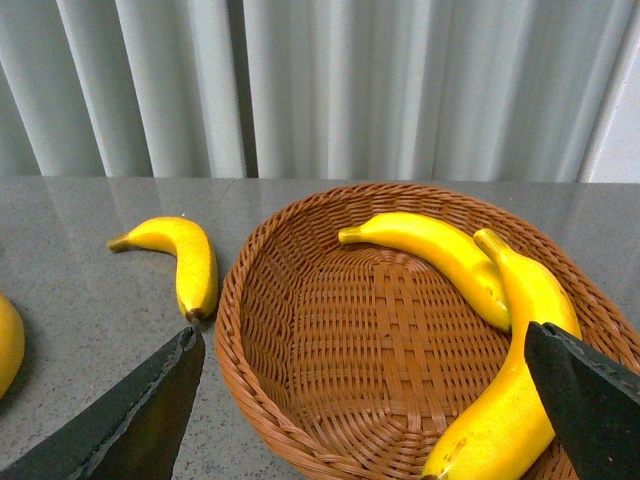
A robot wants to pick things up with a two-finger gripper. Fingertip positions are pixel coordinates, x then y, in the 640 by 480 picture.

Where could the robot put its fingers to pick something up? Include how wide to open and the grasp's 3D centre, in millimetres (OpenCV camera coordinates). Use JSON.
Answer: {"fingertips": [[167, 270], [219, 249]], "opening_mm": 60, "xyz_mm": [-131, 15, 414]}

